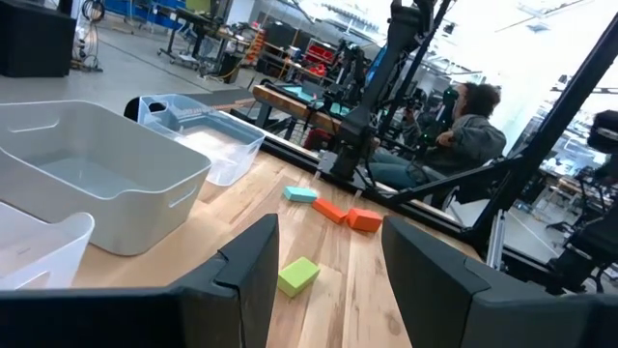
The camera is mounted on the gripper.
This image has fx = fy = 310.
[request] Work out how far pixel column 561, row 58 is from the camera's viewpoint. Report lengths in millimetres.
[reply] 3817mm
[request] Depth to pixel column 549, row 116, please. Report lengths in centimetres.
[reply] 64.0cm
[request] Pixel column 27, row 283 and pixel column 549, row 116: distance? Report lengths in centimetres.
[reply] 82.3cm
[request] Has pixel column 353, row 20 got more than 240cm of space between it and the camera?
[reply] yes
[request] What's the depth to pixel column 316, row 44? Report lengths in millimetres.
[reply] 3968mm
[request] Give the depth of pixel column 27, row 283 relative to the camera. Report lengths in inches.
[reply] 6.8in
